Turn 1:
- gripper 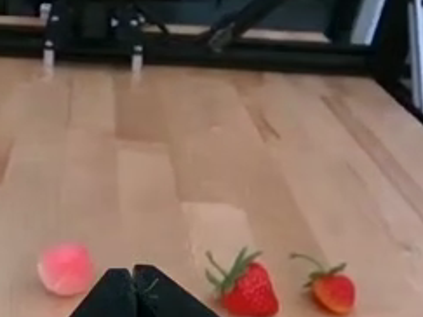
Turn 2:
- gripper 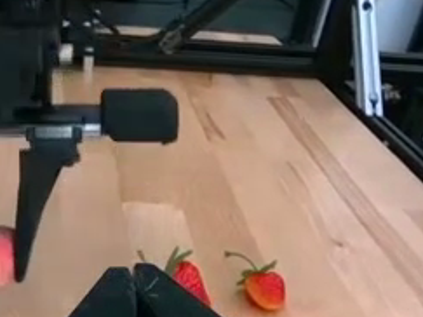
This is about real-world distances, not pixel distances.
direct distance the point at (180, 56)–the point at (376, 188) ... 11.9 inches
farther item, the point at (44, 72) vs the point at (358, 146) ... The point at (358, 146)
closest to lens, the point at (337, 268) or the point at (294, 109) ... The point at (337, 268)
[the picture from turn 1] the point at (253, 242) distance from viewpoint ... 16.6 inches
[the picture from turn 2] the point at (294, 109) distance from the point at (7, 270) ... 18.1 inches
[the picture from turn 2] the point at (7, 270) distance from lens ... 11.2 inches
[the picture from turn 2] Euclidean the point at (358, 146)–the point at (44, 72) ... 17.3 inches
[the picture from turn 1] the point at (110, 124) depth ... 21.9 inches
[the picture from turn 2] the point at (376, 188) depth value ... 21.5 inches
